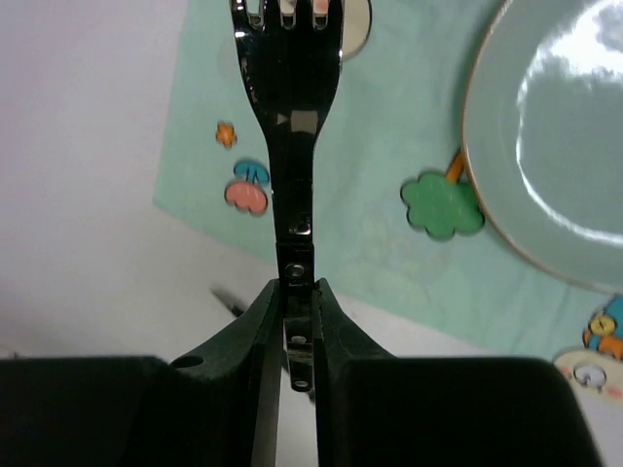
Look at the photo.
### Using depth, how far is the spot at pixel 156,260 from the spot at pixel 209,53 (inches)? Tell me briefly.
The spot at pixel 156,260 and the spot at pixel 209,53 are 6.5 in apart.

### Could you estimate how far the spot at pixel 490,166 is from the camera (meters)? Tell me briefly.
The spot at pixel 490,166 has a depth from the camera of 0.223 m.

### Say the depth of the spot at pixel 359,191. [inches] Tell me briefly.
From the viewpoint of this photo, the spot at pixel 359,191 is 10.0 in away.

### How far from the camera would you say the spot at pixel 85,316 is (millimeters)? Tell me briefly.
From where the picture was taken, the spot at pixel 85,316 is about 358 mm away.

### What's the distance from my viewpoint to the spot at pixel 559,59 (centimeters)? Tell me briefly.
From where the picture was taken, the spot at pixel 559,59 is about 20.0 cm away.

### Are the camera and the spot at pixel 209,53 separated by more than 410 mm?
No

